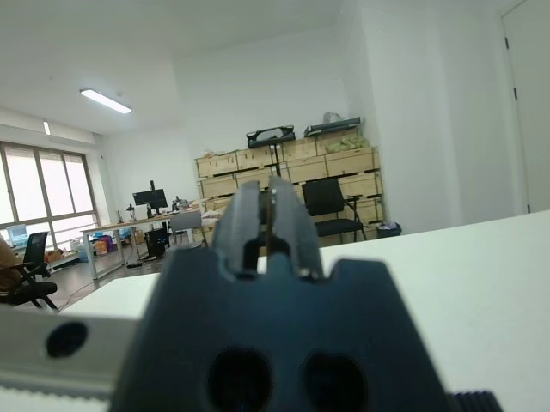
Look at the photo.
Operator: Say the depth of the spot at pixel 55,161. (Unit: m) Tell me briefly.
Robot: Roughly 4.96 meters.
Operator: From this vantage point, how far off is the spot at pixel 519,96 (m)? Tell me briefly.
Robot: Somewhere near 2.48 meters.
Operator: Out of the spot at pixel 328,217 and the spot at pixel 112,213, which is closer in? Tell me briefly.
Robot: The spot at pixel 328,217, I think.
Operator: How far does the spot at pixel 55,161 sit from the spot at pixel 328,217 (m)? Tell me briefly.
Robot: 5.32 meters or so.
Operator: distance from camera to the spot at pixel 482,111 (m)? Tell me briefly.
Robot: Depth: 2.71 meters.
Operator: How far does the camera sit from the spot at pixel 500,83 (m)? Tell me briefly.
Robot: Close to 2.64 meters.
